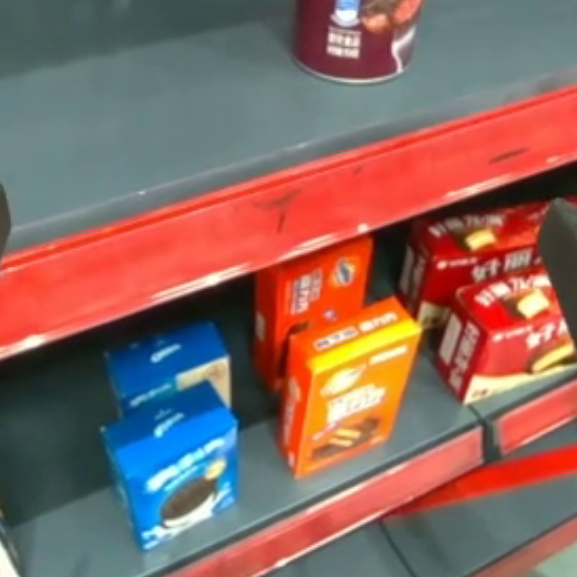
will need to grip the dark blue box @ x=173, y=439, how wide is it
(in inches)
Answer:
3.8 in
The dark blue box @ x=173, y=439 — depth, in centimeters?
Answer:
53.3 cm
